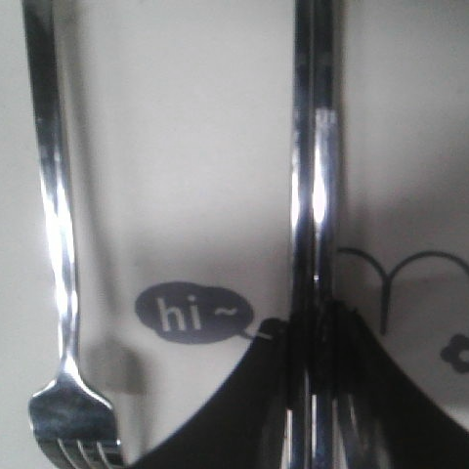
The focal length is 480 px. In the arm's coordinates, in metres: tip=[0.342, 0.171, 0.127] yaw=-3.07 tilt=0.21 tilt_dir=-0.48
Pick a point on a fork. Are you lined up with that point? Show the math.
Fork: pixel (50, 195)
Going straight down, the gripper lands at: (321, 344)
Offset right in the image ~ -0.067 m
Offset up in the image ~ 0.038 m
Image right, in the arm's axes = (cos(yaw), sin(yaw)) = (cos(-3.07), sin(-3.07)) = (-0.997, -0.072)
Image up, in the arm's axes = (-sin(yaw), cos(yaw)) = (0.072, -0.997)
Move = offset right * image right + offset up * image up = -0.067 * (-0.997, -0.072) + 0.038 * (0.072, -0.997) = (0.070, -0.033) m
New position = tip + move = (0.342, 0.171) + (0.070, -0.033) = (0.412, 0.138) m
Distance to move = sqrt(0.070**2 + (-0.033)**2) = 0.077 m
Lined up (within 0.02 m)? 0.077 >= 0.02, so no
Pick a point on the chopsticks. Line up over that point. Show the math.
Chopsticks: pixel (314, 147)
Going straight down, the gripper lands at: (321, 344)
Offset right in the image ~ -0.001 m
Offset up in the image ~ 0.049 m
Image right, in the arm's axes = (cos(yaw), sin(yaw)) = (cos(-3.07), sin(-3.07)) = (-0.997, -0.072)
Image up, in the arm's axes = (-sin(yaw), cos(yaw)) = (0.072, -0.997)
Move = offset right * image right + offset up * image up = -0.001 * (-0.997, -0.072) + 0.049 * (0.072, -0.997) = (0.005, -0.049) m
New position = tip + move = (0.342, 0.171) + (0.005, -0.049) = (0.347, 0.122) m
Distance to move = sqrt(0.005**2 + (-0.049)**2) = 0.049 m
Lined up already (within 0.02 m)? 0.049 >= 0.02, so no
